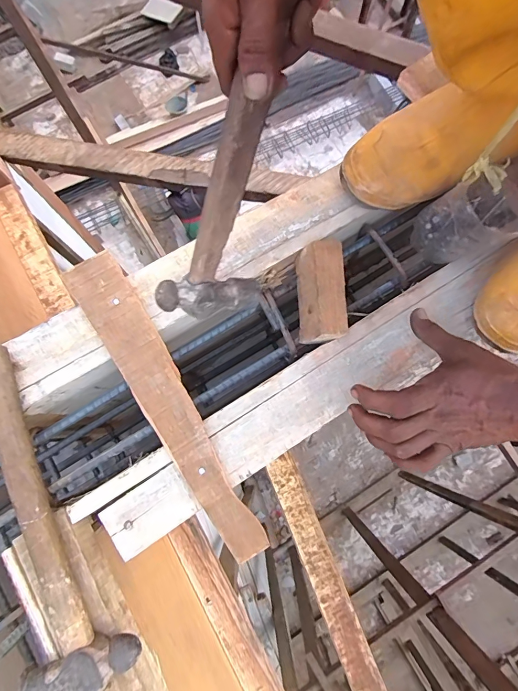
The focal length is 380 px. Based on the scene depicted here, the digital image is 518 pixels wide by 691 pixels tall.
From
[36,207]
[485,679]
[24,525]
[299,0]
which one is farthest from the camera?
[36,207]

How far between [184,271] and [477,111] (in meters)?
0.33

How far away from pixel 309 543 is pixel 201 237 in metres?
0.58

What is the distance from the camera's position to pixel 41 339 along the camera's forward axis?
0.40 m

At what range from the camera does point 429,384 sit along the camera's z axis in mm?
328

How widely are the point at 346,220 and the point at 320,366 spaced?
6.66 inches

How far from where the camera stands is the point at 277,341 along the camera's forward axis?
0.67 metres

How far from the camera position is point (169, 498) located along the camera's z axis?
38.1 centimetres

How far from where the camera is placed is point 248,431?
391 millimetres

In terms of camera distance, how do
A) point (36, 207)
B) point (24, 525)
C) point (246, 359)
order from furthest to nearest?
point (36, 207) > point (246, 359) > point (24, 525)

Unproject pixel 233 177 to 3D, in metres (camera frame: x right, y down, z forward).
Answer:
(-0.020, -0.130, 0.297)

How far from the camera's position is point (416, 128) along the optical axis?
1.324 feet

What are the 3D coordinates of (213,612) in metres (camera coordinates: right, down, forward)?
(-0.083, 0.480, 0.692)

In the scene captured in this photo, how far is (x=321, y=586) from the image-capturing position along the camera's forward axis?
66.4 cm

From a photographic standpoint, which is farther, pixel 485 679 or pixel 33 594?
pixel 485 679

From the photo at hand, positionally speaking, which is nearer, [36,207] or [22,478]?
[22,478]

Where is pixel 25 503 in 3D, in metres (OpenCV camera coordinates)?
(-0.212, 0.144, 0.351)

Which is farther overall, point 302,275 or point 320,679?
point 320,679

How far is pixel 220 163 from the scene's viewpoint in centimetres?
28.9

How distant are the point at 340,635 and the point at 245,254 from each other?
2.119 ft

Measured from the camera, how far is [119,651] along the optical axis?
326 mm

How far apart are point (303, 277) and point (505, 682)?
1531mm

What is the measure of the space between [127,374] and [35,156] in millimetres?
757
